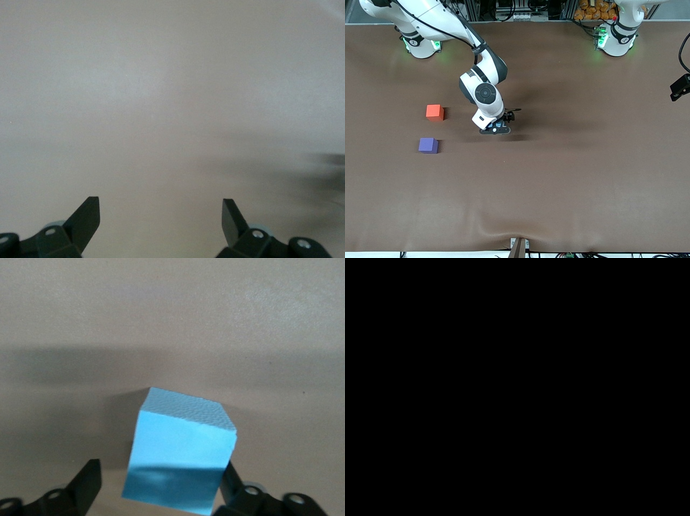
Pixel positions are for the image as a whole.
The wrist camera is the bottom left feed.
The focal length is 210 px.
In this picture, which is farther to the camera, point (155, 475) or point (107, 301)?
point (107, 301)

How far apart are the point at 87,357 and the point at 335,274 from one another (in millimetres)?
195

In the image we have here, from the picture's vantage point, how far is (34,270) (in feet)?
0.486

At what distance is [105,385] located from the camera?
16.9 cm

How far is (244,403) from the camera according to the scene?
0.173 meters

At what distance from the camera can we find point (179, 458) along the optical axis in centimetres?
12.4

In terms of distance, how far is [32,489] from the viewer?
0.625 ft

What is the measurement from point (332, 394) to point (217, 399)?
0.312 feet

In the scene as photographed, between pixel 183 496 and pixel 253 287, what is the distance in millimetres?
153

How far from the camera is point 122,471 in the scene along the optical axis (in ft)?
0.608

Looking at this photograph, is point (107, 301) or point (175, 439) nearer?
point (175, 439)

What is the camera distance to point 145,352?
0.535 feet

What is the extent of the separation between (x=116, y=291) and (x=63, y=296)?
0.040 metres

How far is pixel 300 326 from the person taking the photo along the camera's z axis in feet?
0.519

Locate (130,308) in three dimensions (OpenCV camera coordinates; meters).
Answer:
(-0.032, -0.060, 0.155)

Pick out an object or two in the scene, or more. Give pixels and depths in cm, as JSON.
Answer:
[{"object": "light blue block", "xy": [180, 445], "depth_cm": 12.2}]

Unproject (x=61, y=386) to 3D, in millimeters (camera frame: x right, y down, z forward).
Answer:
(-91, -1, 169)

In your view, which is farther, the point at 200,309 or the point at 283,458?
the point at 283,458
